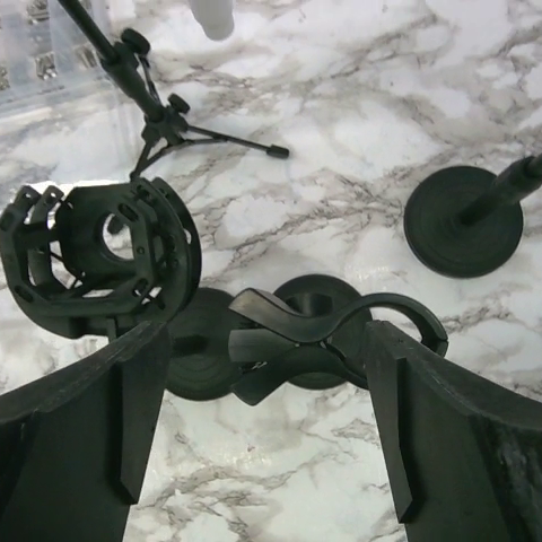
- How far does the arm still need to advance before the fingertips are even with the round-based stand at column 457, row 251?
1: 20.0cm
2: 10.4cm
3: 38.4cm
- 1
- Sideways move to line up with the round-based stand at column 457, row 251, please.
1: left: 17.0cm
2: right: 17.0cm
- 2
- How far does the tall tripod stand at column 121, row 57 sit from the gripper fingertips?
1: 16.8cm
2: 25.8cm
3: 61.1cm
4: 39.8cm
- 2
